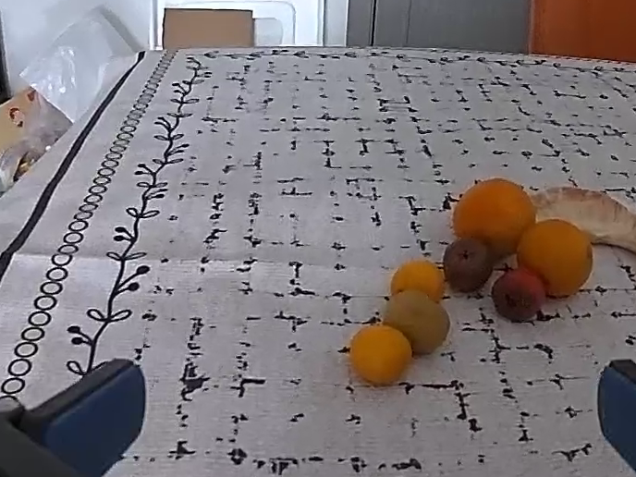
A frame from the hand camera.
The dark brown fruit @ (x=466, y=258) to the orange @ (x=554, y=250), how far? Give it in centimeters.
4.3 centimeters
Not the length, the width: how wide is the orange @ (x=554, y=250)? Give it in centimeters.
3.8 centimeters
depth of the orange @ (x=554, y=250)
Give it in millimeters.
317 millimeters
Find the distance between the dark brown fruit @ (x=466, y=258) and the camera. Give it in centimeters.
33.0 centimeters
